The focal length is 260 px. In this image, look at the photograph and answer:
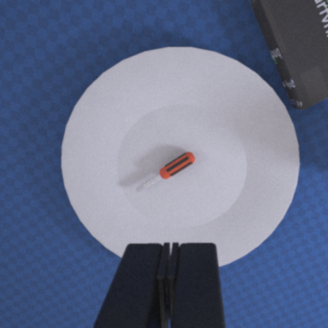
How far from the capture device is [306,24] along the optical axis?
0.749ft

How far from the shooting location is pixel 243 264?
34.6 cm

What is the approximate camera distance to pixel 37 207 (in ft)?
1.132

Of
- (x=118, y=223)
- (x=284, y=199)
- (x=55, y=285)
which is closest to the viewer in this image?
(x=284, y=199)

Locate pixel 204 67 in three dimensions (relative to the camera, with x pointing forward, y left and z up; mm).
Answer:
(261, -40, 97)

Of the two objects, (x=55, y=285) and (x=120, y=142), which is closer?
(x=120, y=142)

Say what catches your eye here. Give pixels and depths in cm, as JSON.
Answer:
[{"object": "plate", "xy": [168, 124], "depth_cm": 29.5}, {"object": "screwdriver", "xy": [170, 169], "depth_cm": 29.4}, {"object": "box", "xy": [319, 45], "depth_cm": 23.2}]

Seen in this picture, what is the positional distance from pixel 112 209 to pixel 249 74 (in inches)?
8.53

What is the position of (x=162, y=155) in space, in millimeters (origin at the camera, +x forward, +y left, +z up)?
(306, 0, 10)

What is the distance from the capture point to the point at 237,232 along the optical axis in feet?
1.044

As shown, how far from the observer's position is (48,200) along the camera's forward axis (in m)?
0.341

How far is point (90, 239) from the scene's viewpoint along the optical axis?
353 mm

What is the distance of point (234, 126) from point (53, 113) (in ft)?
0.656

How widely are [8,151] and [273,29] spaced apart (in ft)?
1.025

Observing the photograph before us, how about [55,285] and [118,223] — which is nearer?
[118,223]

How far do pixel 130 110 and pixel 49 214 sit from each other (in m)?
0.169

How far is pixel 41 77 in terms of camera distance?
0.297 metres

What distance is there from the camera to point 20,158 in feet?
1.073
